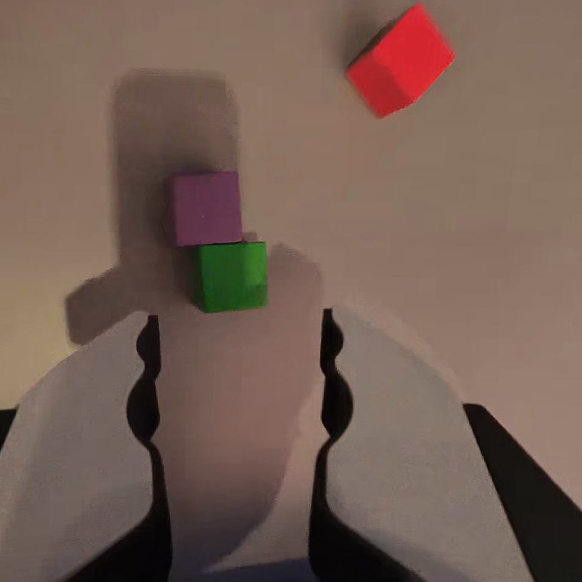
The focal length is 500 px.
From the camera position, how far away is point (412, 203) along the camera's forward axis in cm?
23.6

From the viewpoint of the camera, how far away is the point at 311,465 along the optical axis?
228 mm

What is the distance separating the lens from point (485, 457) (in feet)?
0.273

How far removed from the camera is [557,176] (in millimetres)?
261

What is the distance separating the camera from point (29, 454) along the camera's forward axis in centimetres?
7.7

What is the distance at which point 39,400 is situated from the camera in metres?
0.089

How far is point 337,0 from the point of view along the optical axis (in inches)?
8.54

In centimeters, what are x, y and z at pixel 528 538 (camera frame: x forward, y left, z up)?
(6.9, -3.3, -3.5)

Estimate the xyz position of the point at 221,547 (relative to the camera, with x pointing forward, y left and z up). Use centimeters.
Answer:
(21.6, 3.3, -12.1)

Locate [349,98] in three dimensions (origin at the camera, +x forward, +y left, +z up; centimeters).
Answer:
(22.2, -2.2, 7.8)

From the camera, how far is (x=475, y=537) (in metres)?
0.069

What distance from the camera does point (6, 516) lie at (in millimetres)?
66
